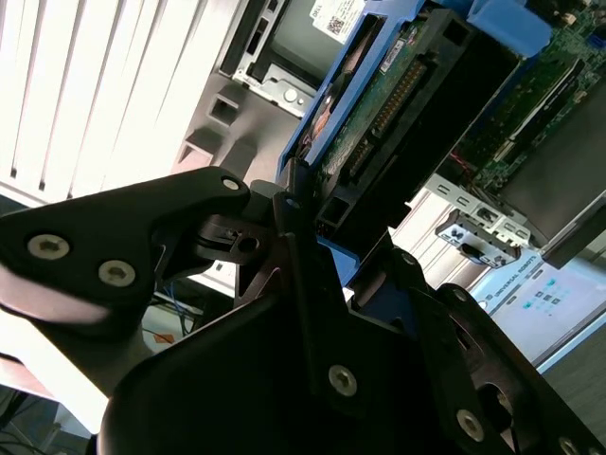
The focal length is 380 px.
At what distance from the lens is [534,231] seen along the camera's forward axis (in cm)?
39.1

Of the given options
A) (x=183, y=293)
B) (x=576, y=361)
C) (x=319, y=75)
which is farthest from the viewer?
(x=576, y=361)

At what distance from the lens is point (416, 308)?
0.099 metres

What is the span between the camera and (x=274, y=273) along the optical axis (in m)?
0.099

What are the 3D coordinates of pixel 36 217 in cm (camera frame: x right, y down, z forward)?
(-5.3, -0.2, 7.4)

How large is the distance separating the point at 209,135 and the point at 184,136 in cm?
3.8

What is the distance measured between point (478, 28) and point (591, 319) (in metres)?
0.667

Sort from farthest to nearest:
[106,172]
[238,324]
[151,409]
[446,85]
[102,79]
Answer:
[106,172] → [102,79] → [446,85] → [238,324] → [151,409]

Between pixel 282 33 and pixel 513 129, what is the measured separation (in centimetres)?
25.7

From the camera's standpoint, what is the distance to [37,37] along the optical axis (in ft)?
1.432

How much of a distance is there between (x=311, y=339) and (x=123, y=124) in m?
0.497

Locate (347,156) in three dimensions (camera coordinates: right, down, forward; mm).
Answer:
(14, -22, 121)

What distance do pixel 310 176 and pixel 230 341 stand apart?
8.7 centimetres

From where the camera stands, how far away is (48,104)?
18.72 inches

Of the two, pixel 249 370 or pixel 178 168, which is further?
pixel 178 168

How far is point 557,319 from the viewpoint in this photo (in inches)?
22.94

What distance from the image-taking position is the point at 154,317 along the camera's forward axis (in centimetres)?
158.8

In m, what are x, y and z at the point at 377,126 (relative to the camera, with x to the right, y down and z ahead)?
(0.023, -0.030, 0.113)

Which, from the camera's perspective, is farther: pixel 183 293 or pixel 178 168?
pixel 183 293

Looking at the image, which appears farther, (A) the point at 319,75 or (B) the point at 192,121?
(B) the point at 192,121

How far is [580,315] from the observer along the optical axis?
1.893 feet

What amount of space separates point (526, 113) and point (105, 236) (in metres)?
0.417

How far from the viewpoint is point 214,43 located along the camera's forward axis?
42.9cm
